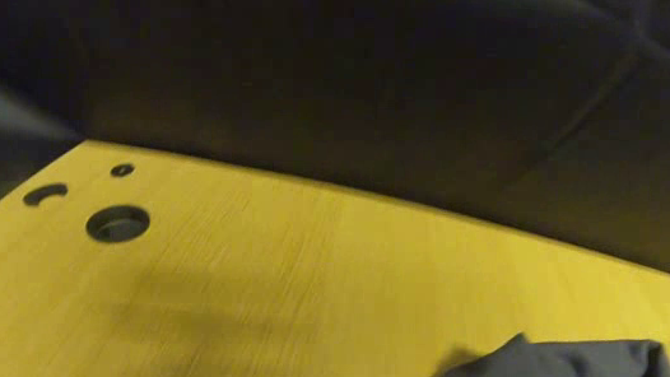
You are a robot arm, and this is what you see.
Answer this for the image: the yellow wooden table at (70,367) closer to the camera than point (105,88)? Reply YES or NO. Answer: YES
